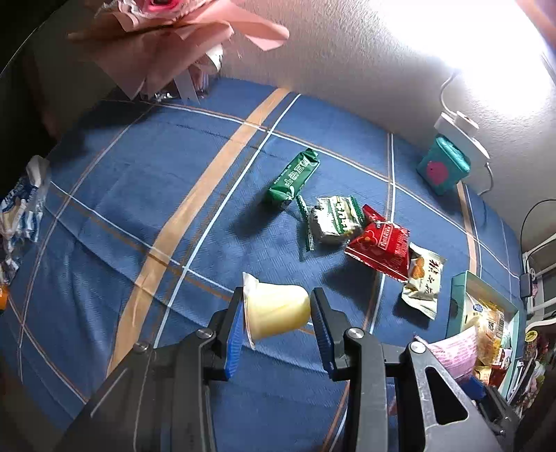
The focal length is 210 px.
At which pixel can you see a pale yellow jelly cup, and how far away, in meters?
(276, 309), 0.107 meters

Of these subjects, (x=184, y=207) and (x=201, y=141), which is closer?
(x=184, y=207)

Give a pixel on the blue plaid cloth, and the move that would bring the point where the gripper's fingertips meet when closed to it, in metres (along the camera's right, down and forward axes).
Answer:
(139, 181), offset (-0.175, -0.108, 0.093)

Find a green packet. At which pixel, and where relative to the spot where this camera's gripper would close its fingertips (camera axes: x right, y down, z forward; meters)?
[294, 176], offset (0.018, -0.097, 0.077)

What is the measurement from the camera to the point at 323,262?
0.721 feet

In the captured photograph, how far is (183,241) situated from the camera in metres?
0.204

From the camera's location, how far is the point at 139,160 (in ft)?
0.775

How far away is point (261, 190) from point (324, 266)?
11.2 centimetres

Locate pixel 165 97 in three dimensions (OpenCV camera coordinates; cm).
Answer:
(-21.5, -27.1, 30.2)

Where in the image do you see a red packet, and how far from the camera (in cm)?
[381, 249], 19.4 cm

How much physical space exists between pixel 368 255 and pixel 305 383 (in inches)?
5.47

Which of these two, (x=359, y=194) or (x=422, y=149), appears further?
(x=422, y=149)

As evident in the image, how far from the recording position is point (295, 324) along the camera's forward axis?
0.110 metres

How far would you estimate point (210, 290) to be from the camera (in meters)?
0.190

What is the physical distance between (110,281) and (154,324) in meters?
0.071

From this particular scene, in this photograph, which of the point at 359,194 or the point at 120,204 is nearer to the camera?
the point at 120,204

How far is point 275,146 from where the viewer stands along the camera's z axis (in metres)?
0.277

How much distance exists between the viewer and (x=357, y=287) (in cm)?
21.4

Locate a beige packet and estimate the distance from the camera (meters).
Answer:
(422, 280), 0.211 meters

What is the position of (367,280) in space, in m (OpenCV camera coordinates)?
(0.101, 0.047, 0.219)

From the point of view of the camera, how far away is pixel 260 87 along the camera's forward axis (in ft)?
1.131

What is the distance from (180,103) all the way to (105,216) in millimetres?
242
